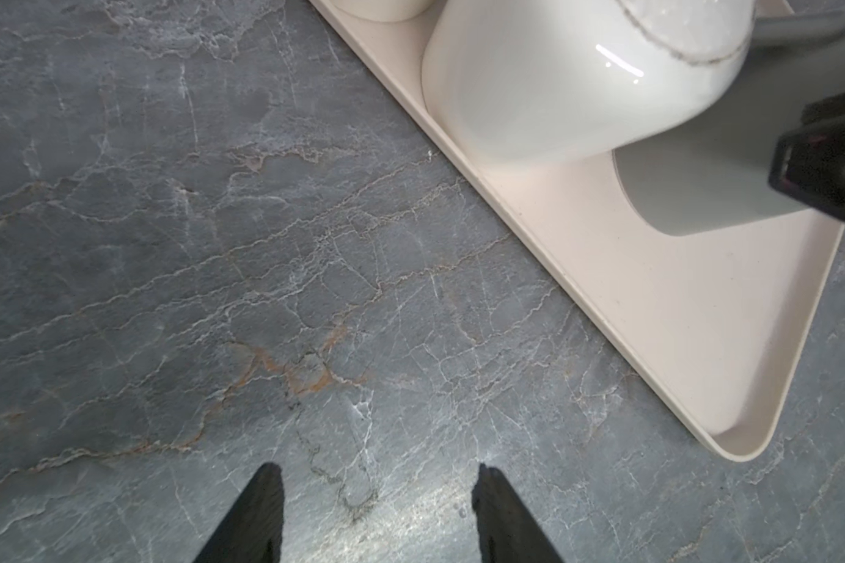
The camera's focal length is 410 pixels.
sideways + vertical offset from gripper axis to the cream mug at <587, 45>
Use inches.
=> right by 2.2 inches, up by 3.3 inches
Measure the gap from the fingertips to the tray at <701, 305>. Use inches.
=> roughly 8.9 inches
How far does the hand need to go straight ahead to be even with the cream mug at <587, 45> (inches)?
=> roughly 2.4 inches
